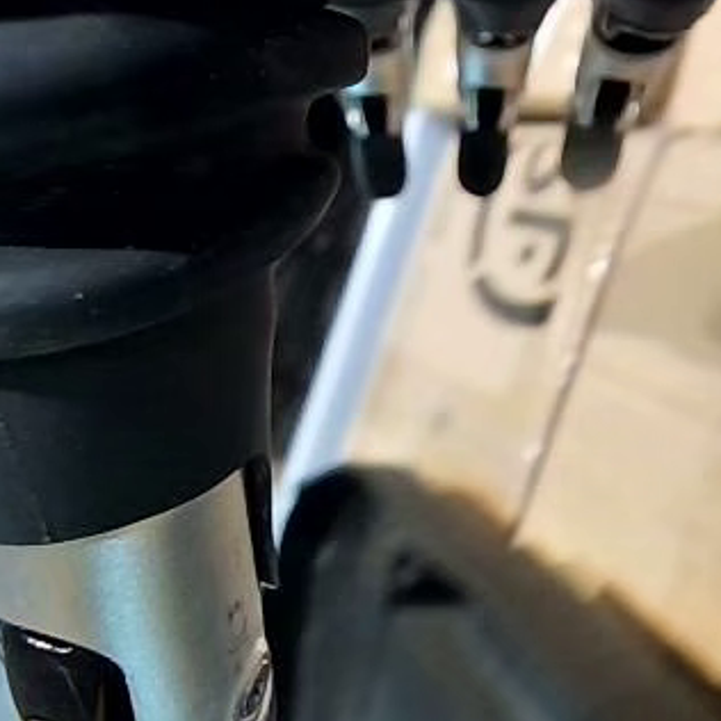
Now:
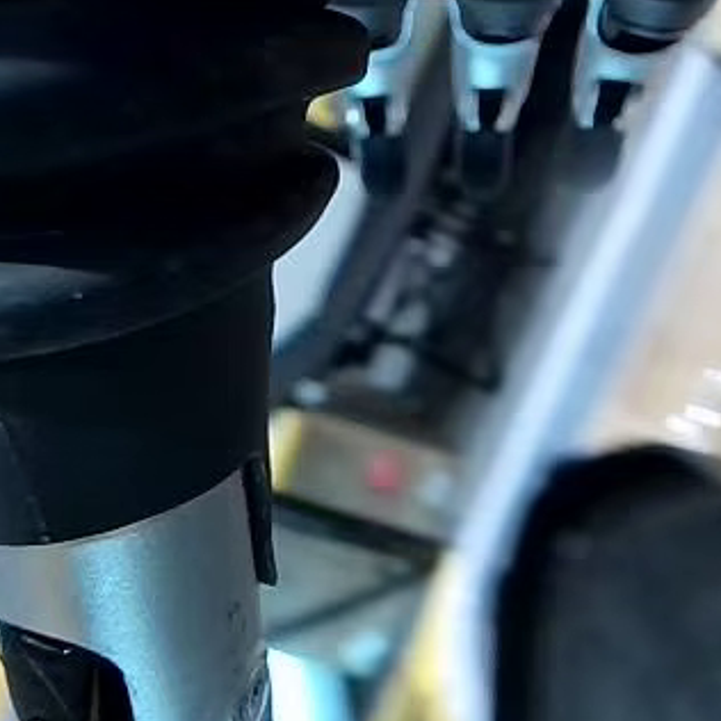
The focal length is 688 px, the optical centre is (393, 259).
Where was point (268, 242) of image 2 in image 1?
on the gripper
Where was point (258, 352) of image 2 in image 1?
on the gripper
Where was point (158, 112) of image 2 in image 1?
on the gripper
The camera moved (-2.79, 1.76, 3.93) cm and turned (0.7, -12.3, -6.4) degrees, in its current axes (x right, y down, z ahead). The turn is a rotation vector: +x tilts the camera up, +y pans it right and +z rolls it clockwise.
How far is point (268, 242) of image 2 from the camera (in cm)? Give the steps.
In image 1: it moves with the camera, so can't triangulate
Depth ≈ 6.0 cm
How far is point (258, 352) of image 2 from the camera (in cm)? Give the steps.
In image 1: it moves with the camera, so can't triangulate
Depth ≈ 7.1 cm
